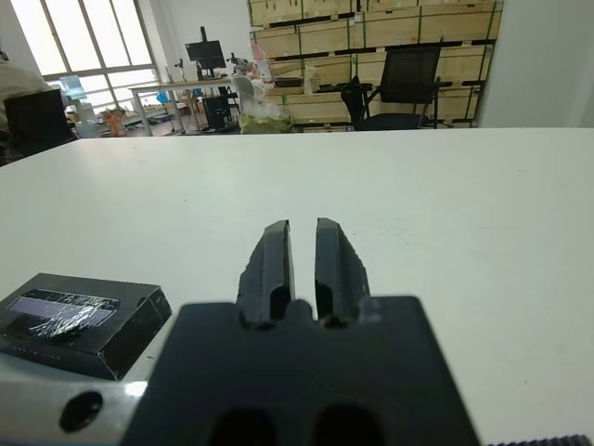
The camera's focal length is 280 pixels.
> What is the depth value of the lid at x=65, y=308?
185 millimetres
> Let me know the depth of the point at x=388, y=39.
2440 millimetres
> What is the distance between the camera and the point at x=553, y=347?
158 millimetres
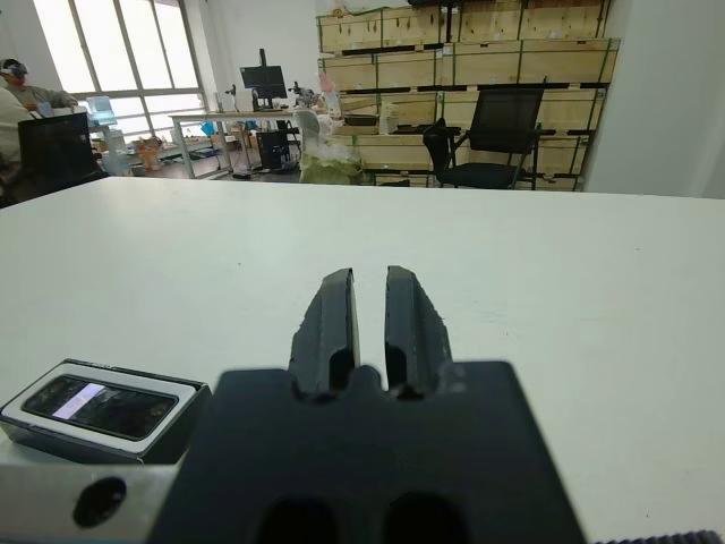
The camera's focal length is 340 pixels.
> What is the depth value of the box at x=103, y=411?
179 millimetres
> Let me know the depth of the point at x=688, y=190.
1944 millimetres
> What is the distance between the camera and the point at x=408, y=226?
463 millimetres
